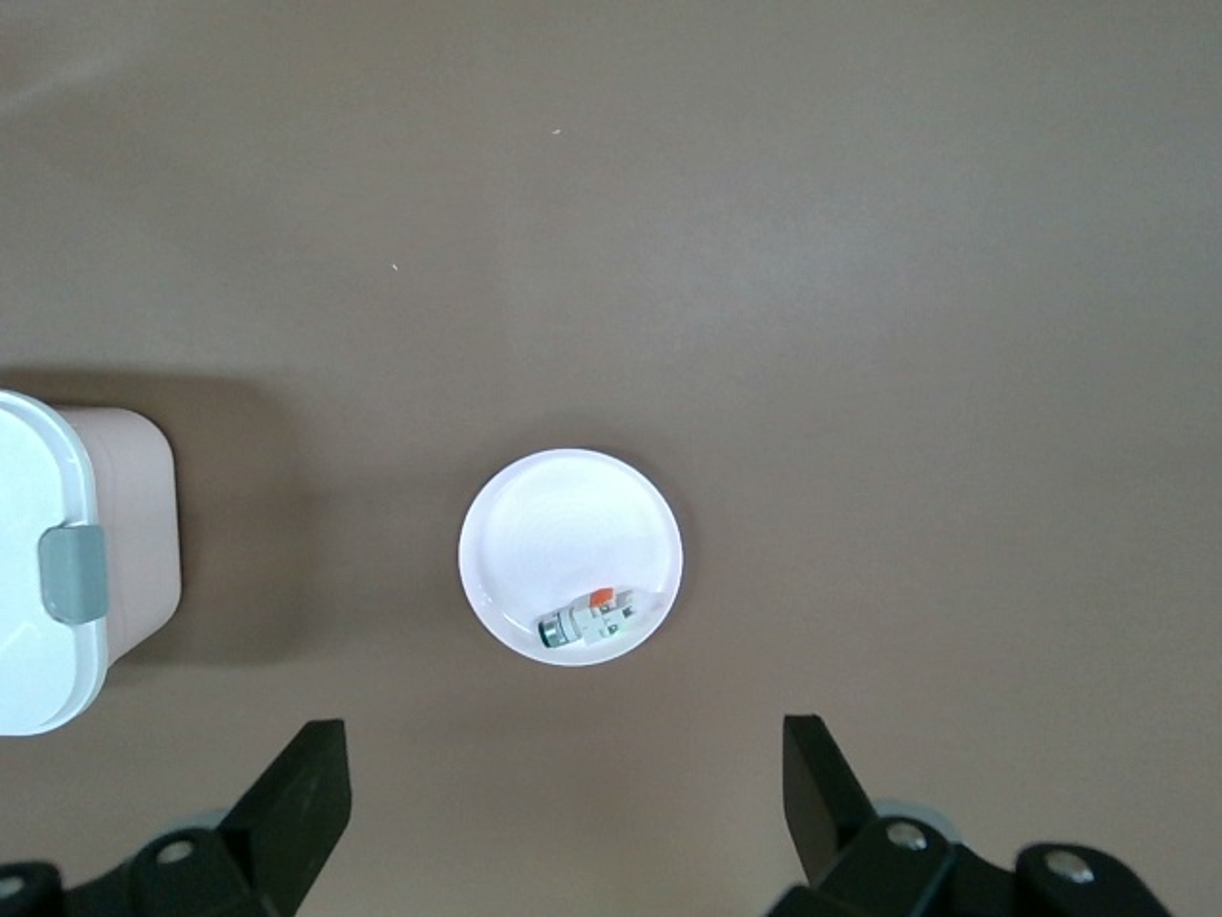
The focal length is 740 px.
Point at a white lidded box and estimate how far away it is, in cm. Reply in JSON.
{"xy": [60, 574], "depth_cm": 47.8}
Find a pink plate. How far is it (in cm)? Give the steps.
Pixel: (569, 535)
Edges: (459, 557), (682, 557)
Size in pixels = 682 - 459 = 223 px
Physical size ~ 18.5 cm
Depth = focal length * physical size / size in pixels = 740 * 18.5 / 223 = 61.4 cm
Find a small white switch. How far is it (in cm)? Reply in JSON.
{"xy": [589, 616], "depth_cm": 59.9}
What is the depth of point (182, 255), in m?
0.603
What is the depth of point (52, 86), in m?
0.587
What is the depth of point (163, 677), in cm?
65.9
